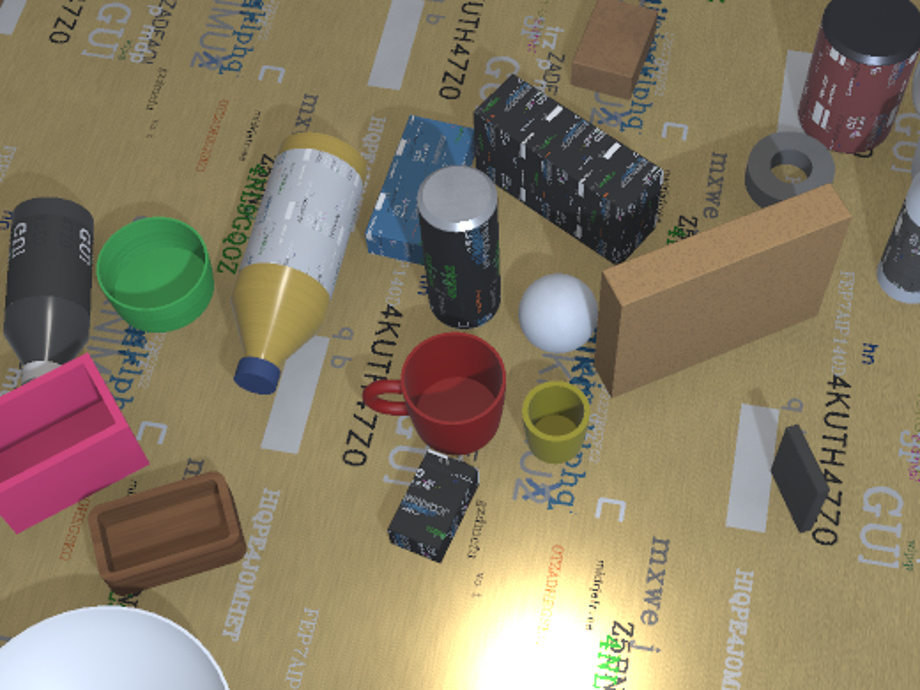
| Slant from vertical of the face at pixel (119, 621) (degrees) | 33 |
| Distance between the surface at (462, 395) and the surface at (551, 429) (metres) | 0.068 |
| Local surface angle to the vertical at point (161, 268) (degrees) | 90 |
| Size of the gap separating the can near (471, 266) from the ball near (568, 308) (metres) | 0.019 |
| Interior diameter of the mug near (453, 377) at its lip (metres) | 0.066 |
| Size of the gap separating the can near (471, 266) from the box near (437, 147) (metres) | 0.010 |
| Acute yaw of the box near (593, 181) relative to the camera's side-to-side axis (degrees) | 40 |
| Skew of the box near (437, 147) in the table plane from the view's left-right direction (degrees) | 74 |
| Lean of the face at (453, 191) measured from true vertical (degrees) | 90 |
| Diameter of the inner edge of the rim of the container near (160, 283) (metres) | 0.076 |
